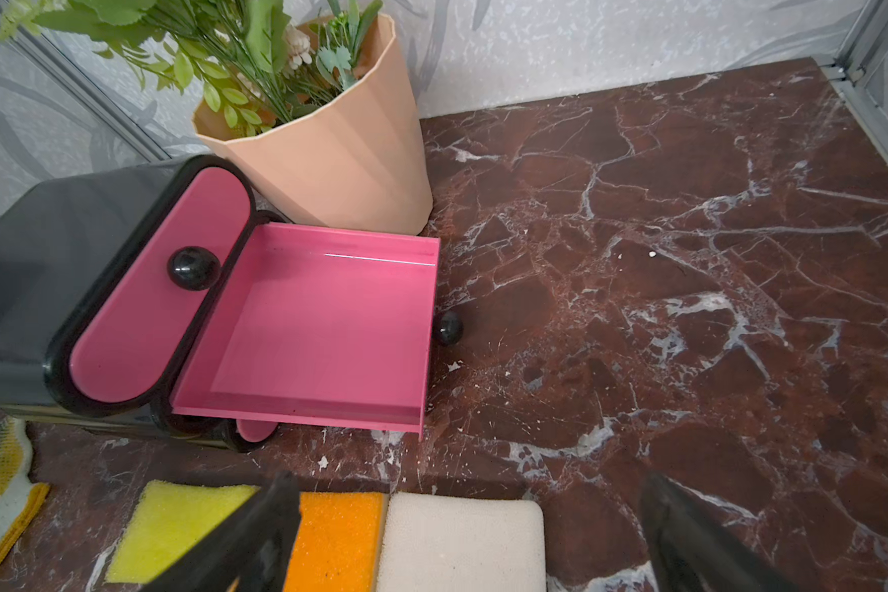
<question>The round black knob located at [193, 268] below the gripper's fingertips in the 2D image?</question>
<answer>No</answer>
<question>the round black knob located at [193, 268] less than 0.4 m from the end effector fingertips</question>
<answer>Yes</answer>
